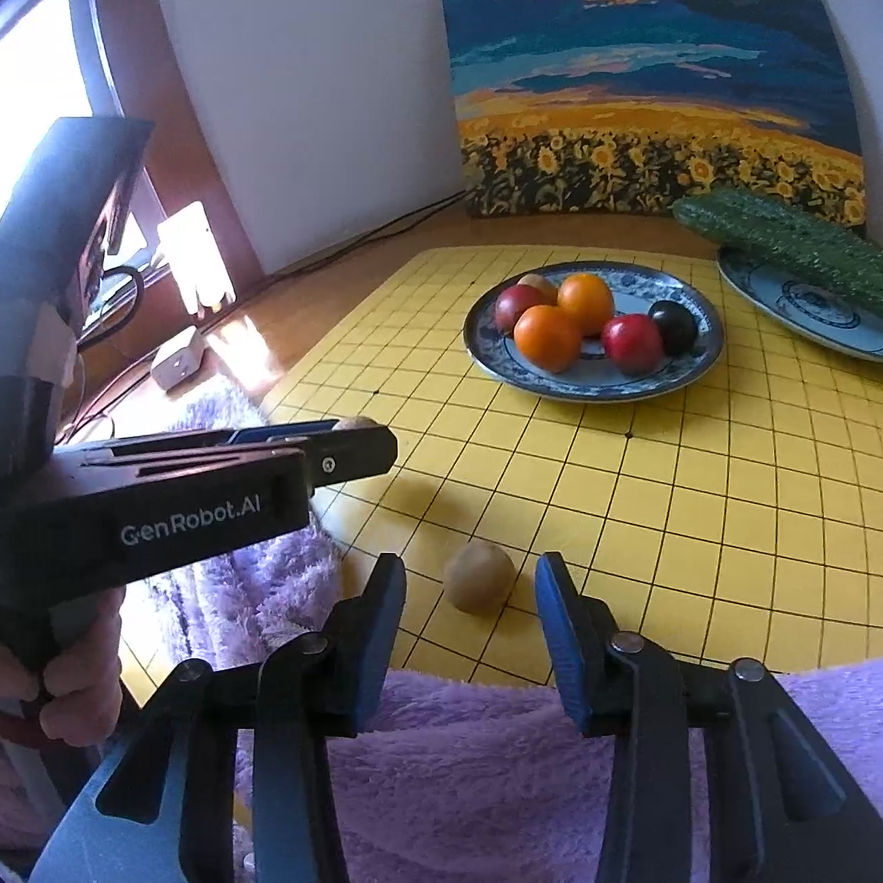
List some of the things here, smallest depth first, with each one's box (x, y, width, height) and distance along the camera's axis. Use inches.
brown round fruit: [443, 538, 74, 77]; 5.0 in
red fruit: [601, 314, 63, 62]; 7.0 in
orange fruit: [513, 305, 68, 69]; 7.4 in
blue patterned plate: [463, 261, 260, 141]; 7.9 in
orange fruit: [557, 273, 58, 64]; 8.0 in
red fruit: [494, 284, 57, 50]; 8.4 in
white power adapter: [150, 327, 56, 64]; 13.0 in

